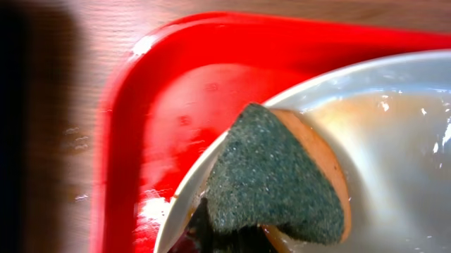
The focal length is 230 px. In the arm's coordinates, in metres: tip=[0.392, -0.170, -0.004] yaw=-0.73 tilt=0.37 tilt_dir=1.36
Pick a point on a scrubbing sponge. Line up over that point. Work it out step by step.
Scrubbing sponge: pixel (270, 186)
Spot straight below the gripper: (229, 194)
Offset right in the picture ≈ 0.019 m
Offset up in the picture ≈ 0.015 m
Picture right, in the arm's axes = (cos(yaw), sin(yaw)) = (cos(-0.73), sin(-0.73)) = (0.745, -0.667)
Picture up, in the arm's axes = (-sin(yaw), cos(yaw)) = (0.667, 0.745)
Move = offset right × picture right + offset up × picture up = 0.019 × (0.745, -0.667) + 0.015 × (0.667, 0.745) = (0.024, -0.001) m
Target = tip + move = (0.392, -0.170) + (0.024, -0.001) = (0.416, -0.171) m
Distance to move = √(0.024² + (-0.001)²) = 0.024 m
Lined up before moving (within 0.02 m)? 0.024 ≥ 0.02, so no
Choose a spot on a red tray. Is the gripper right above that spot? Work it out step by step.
Red tray: pixel (220, 60)
Spot straight below the gripper: (229, 194)
Offset right in the picture ≈ -0.003 m
Offset up in the picture ≈ 0.060 m
Picture right, in the arm's axes = (cos(yaw), sin(yaw)) = (cos(-0.73), sin(-0.73)) = (0.745, -0.667)
Picture up, in the arm's axes = (-sin(yaw), cos(yaw)) = (0.667, 0.745)
Move = offset right × picture right + offset up × picture up = -0.003 × (0.745, -0.667) + 0.060 × (0.667, 0.745) = (0.038, 0.047) m
Target = tip + move = (0.392, -0.170) + (0.038, 0.047) = (0.430, -0.123) m
Distance to move = √(0.038² + 0.047²) = 0.060 m
Lined up (within 0.02 m)? 0.060 ≥ 0.02, so no
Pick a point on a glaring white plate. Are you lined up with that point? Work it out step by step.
Glaring white plate: pixel (375, 105)
Spot straight below the gripper: (229, 194)
Offset right in the picture ≈ 0.059 m
Offset up in the picture ≈ 0.043 m
Picture right, in the arm's axes = (cos(yaw), sin(yaw)) = (cos(-0.73), sin(-0.73)) = (0.745, -0.667)
Picture up, in the arm's axes = (-sin(yaw), cos(yaw)) = (0.667, 0.745)
Move = offset right × picture right + offset up × picture up = 0.059 × (0.745, -0.667) + 0.043 × (0.667, 0.745) = (0.073, -0.007) m
Target = tip + move = (0.392, -0.170) + (0.073, -0.007) = (0.465, -0.177) m
Distance to move = √(0.073² + (-0.007)²) = 0.073 m
Lined up (within 0.02 m)? 0.073 ≥ 0.02, so no
